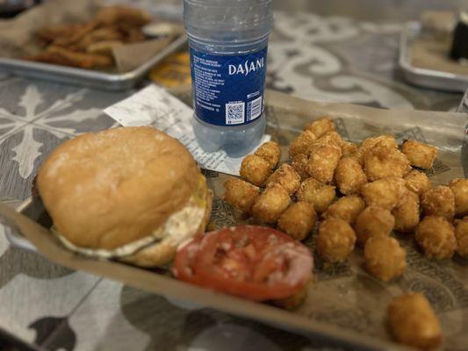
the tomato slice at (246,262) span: 3.5 inches
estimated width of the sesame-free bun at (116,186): 4.0 inches
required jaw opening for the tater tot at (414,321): 1.1 inches
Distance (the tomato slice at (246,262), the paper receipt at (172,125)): 8.1 inches
